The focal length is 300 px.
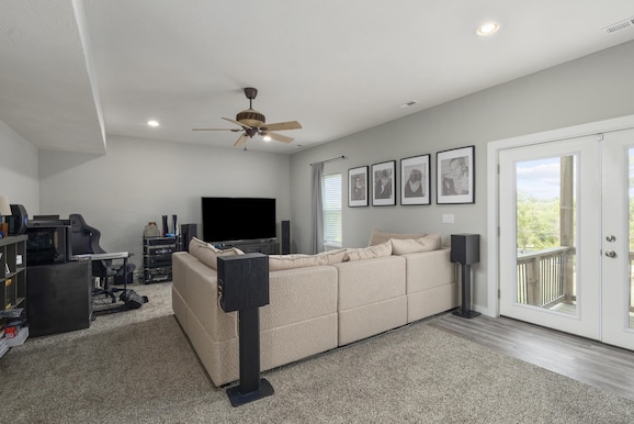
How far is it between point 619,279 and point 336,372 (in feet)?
8.56

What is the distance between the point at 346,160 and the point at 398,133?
1298 mm

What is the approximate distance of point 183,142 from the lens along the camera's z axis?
19.6ft

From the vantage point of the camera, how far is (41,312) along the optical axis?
2991mm

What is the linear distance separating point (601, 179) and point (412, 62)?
1998mm

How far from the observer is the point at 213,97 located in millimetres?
3672

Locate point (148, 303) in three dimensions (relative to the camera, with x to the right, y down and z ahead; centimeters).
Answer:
(-226, 123, 406)

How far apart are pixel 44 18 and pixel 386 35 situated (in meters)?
2.22

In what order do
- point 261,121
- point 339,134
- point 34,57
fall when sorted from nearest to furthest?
point 34,57
point 261,121
point 339,134

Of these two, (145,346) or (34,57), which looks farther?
(145,346)

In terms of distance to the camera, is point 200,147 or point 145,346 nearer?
point 145,346

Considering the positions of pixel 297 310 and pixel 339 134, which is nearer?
pixel 297 310

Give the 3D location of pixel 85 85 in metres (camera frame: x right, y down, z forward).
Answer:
(-1.94, -1.05, 2.52)

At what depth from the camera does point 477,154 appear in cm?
366

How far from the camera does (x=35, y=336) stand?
2.98 metres

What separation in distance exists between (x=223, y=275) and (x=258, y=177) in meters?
5.25

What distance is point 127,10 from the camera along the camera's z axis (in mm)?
2084

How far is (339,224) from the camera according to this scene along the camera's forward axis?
6.08m

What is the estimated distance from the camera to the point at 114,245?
5.50 meters

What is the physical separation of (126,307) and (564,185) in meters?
5.08

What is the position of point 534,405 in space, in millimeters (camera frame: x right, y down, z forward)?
(1339, 1193, 1875)

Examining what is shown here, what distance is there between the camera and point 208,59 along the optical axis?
277 cm

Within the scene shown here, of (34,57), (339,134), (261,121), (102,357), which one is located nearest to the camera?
(34,57)
